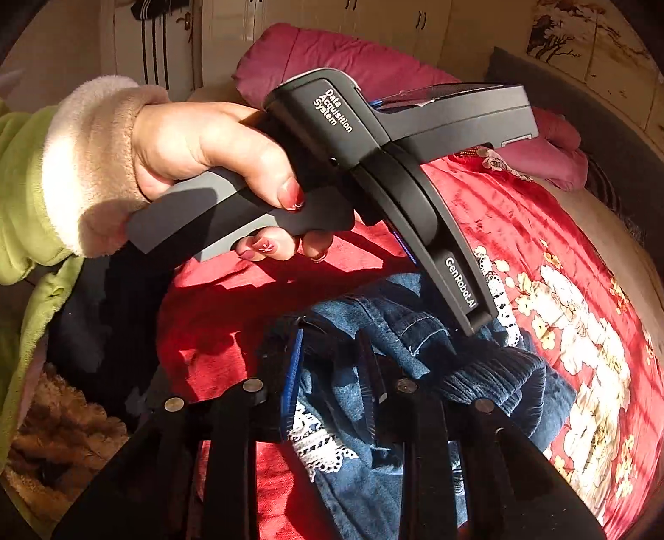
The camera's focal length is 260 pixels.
Estimate the camera's range to the point at (386, 399). [inches]
About 2.9 inches from the camera.

Find a pink pillow. Give the pixel, then the depth in inches. If it isn't there, say skip.
(353, 60), 17.5 inches

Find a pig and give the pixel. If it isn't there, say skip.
skip

What is the depth value of the point at (255, 206) (inches)?
Maybe 4.4 inches.

